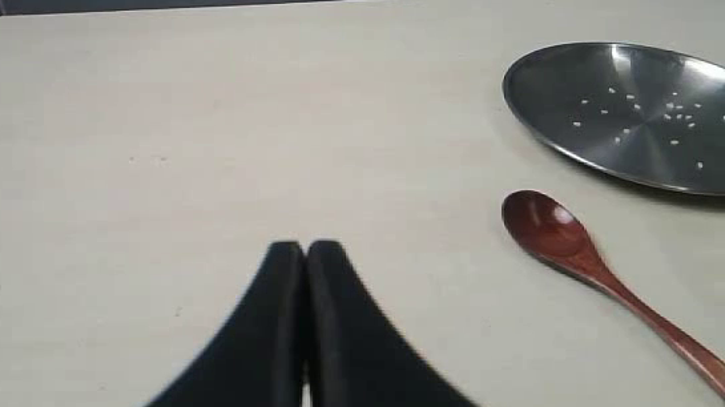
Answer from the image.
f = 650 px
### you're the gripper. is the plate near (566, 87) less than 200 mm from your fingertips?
no

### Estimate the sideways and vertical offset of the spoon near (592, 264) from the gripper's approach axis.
6.1 in to the right, 4.9 in down

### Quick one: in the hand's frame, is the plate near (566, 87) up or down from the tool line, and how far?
3.4 in down

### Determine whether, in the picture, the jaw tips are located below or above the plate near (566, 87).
below

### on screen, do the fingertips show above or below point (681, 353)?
above

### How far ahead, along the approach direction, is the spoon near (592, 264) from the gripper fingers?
7.9 in

